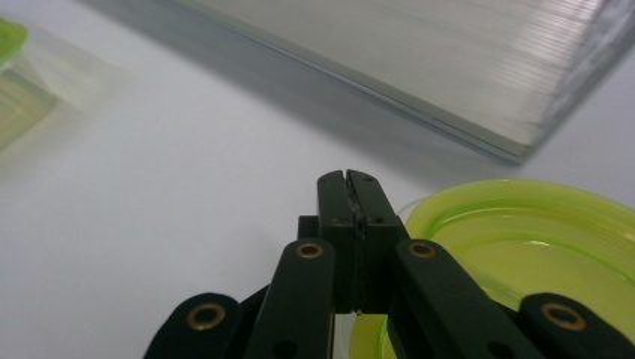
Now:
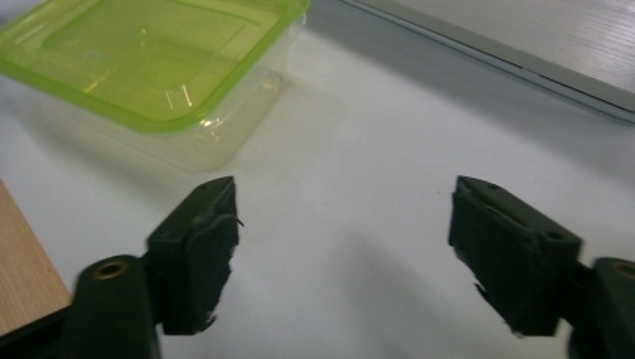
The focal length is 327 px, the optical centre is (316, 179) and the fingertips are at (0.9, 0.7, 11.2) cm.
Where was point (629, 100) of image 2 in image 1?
[511, 145]
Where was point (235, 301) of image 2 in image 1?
out of view
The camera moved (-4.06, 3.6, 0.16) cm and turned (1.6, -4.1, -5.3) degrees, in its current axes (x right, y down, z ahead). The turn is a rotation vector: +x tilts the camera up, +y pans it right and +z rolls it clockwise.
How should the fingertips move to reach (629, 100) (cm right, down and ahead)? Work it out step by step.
Match in image 1: (511, 145)
Lens distortion: small
Corrected for the turn = (511, 145) rotated by (-1.6, 4.1, 5.3) degrees = (546, 173)
Disparity in x = 546 - 629 = -83 px
Pixels from centre = 546 - 316 = 230 px
Depth = (focal length · move right - pixels from centre · move ahead) / disparity = (327 · (-4.06) - 230 · 0.16) / (-83) = (-1327.62 - 36.8) / (-83) = -1364.42 / (-83) = 16.4 cm
Right of the camera = (x - centre x) · depth / focal length = (629 - 316) · 16.4 / 327 = 15.7 cm
Down from the camera = (y - centre y) · depth / focal length = (100 - 179) · 16.4 / 327 = -4.0 cm
Offset = (right, down, depth) - fingertips = (15.7, -4.0, 16.4) - (0.9, 0.7, 11.2) = (14.8, -4.7, 5.2) cm
Between the fingers? no
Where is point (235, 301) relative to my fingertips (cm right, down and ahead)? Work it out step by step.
Match in image 1: out of view, so can't triangulate
Estimated depth ≈ 14.0 cm
Right of the camera = (x - centre x) · depth / focal length = (235 - 316) · 14.0 / 327 = -3.5 cm
Down from the camera = (y - centre y) · depth / focal length = (301 - 179) · 14.0 / 327 = 5.2 cm
Offset = (right, down, depth) - fingertips = (-3.5, 5.2, 14.0) - (0.9, 0.7, 11.2) = (-4.4, 4.5, 2.8) cm
Between the fingers? no
